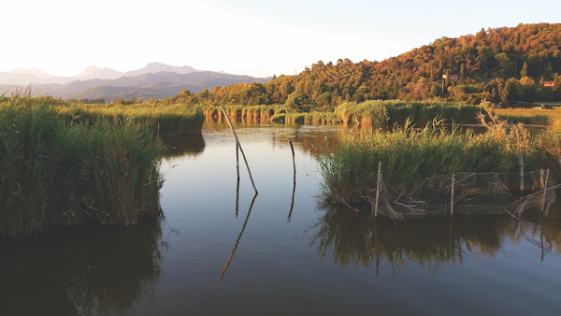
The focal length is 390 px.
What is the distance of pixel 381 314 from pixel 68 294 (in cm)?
421

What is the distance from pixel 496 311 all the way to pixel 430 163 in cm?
535

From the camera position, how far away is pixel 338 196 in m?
9.99

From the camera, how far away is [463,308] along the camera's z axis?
513 cm

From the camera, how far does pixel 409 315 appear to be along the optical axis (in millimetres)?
4941

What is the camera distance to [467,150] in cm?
1072

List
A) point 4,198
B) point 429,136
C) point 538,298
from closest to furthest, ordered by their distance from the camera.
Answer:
point 538,298 < point 4,198 < point 429,136

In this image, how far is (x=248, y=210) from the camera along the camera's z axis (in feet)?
31.8

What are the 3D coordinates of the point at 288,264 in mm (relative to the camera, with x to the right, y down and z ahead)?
(132, 1766, 6492)

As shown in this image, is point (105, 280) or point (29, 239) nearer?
point (105, 280)

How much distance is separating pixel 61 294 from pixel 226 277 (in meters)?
2.27

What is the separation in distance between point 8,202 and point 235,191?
6.06 meters

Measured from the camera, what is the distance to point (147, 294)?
5.44 m

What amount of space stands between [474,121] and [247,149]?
31.0 meters

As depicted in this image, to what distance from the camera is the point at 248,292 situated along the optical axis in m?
5.49

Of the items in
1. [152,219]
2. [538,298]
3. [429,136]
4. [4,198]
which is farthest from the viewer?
[429,136]

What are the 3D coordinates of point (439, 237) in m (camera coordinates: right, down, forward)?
(3.21, 1.61, 7.84)

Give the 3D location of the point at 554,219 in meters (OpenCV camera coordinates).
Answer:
(6.34, 1.41, 9.01)

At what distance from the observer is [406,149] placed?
991 centimetres

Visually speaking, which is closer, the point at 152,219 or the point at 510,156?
the point at 152,219

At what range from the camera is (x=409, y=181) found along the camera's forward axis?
943 cm

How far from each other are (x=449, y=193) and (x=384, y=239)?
3.45m

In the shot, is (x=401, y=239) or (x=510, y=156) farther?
(x=510, y=156)
